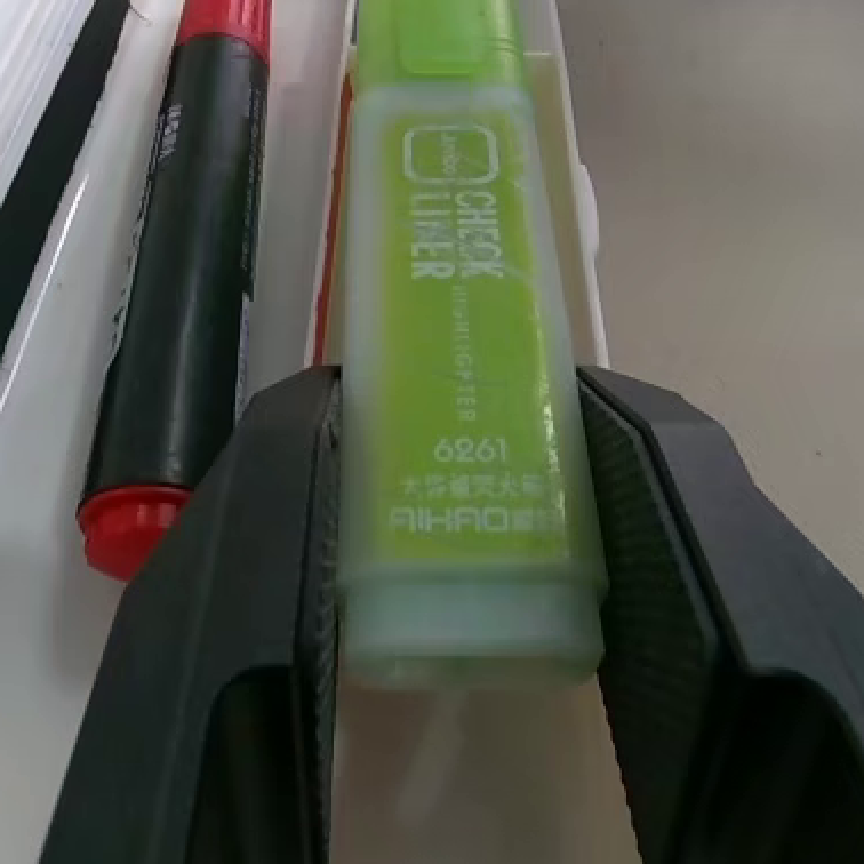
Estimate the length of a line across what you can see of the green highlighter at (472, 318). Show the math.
Physical size: about 2.3 cm
Opposite edges: (346, 318), (565, 318)
Size in the image = 565 - 346 = 219 px
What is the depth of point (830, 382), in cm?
13.2
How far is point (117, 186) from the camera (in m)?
0.15
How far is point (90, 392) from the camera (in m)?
0.13
